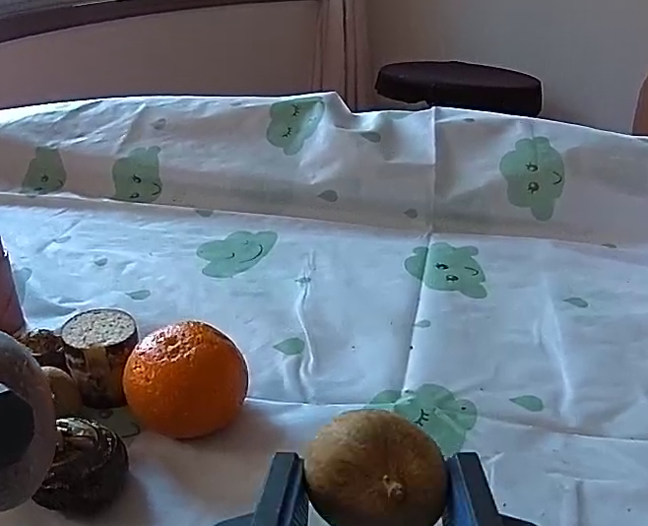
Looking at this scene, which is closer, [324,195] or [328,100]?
[324,195]

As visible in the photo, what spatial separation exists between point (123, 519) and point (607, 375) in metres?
0.21

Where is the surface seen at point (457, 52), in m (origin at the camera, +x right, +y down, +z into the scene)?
(0.542, -0.887, 2.382)

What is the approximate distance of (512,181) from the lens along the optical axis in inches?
15.11

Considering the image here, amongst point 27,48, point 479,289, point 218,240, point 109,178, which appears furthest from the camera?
point 27,48

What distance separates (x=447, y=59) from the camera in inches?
94.97

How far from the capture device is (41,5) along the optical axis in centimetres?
133.9

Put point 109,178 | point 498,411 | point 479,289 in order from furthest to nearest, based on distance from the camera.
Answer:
1. point 109,178
2. point 479,289
3. point 498,411

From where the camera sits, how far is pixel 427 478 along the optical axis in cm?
10.3

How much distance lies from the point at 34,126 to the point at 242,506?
42.0 centimetres

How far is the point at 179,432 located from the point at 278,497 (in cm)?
11.9

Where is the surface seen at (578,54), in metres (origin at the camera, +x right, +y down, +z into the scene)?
(0.988, -0.846, 2.150)

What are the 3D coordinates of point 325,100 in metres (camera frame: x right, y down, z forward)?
(0.000, -0.125, 0.456)

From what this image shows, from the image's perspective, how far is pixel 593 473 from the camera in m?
0.19

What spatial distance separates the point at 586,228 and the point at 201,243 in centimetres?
24.8

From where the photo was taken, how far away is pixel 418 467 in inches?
4.10

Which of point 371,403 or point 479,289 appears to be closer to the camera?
point 371,403

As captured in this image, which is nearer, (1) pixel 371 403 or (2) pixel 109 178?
(1) pixel 371 403

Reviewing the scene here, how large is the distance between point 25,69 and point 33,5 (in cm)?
17.9

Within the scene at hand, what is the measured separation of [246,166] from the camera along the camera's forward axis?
424mm

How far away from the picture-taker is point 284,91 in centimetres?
227.7

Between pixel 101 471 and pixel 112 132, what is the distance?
0.34 metres

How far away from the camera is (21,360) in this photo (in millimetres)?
136
